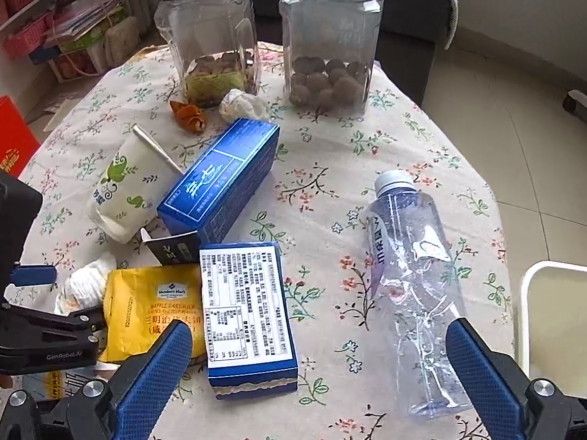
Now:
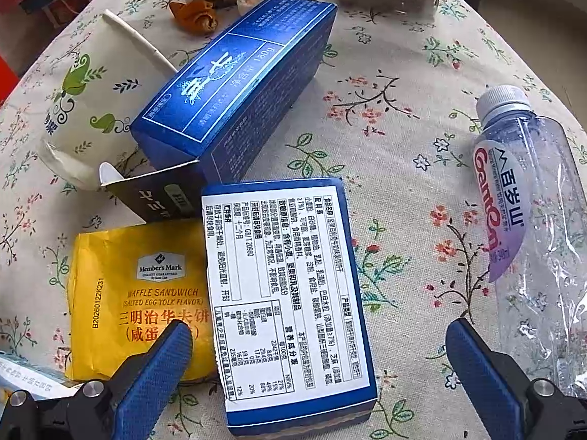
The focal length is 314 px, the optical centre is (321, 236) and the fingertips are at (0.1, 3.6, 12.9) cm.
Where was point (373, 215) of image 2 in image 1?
[301, 263]
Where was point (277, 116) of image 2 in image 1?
[244, 201]
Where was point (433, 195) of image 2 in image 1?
[343, 249]
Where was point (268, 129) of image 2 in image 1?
[237, 210]
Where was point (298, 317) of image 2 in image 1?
[251, 316]
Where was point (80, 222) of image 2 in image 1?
[113, 263]
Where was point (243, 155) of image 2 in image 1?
[222, 227]
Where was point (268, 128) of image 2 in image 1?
[238, 209]
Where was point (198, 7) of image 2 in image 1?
[191, 111]
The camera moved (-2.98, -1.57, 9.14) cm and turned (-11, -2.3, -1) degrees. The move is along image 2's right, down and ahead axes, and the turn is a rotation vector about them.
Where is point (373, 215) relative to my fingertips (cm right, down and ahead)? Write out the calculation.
In image 1: (301, 263)
Lens distortion: small
Corrected for the turn = (301, 263) rotated by (11, 2.3, 1) degrees = (314, 202)
Parallax in x = 314 - 373 = -59 px
Pixels from centre = 314 - 321 = -7 px
Depth = (focal length * move right - pixels from centre * move ahead) / parallax = (314 * (-2.98) - (-7) * 9.14) / (-59) = (-935.72 - (-63.98)) / (-59) = -871.74 / (-59) = 14.8 cm
Right of the camera = (x - centre x) * depth / focal length = (373 - 321) * 14.8 / 314 = 2.5 cm
Down from the camera = (y - centre y) * depth / focal length = (215 - 236) * 14.8 / 314 = -1.0 cm
From the fingertips = (right, down, depth) - fingertips = (2.5, -1.0, 14.8) - (0.1, 3.6, 12.9) = (2.4, -4.6, 1.9) cm
Would closing now pinch that exact spot? no
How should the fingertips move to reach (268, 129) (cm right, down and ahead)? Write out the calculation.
In image 1: (237, 210)
Lens distortion: small
Corrected for the turn = (237, 210) rotated by (11, 2.3, 1) degrees = (249, 147)
Parallax in x = 249 - 268 = -19 px
Pixels from centre = 249 - 321 = -72 px
Depth = (focal length * move right - pixels from centre * move ahead) / parallax = (314 * (-2.98) - (-72) * 9.14) / (-19) = (-935.72 - (-658.08)) / (-19) = -277.64 / (-19) = 14.6 cm
Right of the camera: about -2.6 cm
Down from the camera: about -5.2 cm
From the fingertips = (right, down, depth) - fingertips = (-2.6, -5.2, 14.6) - (0.1, 3.6, 12.9) = (-2.7, -8.8, 1.7) cm
Would closing now pinch that exact spot? no
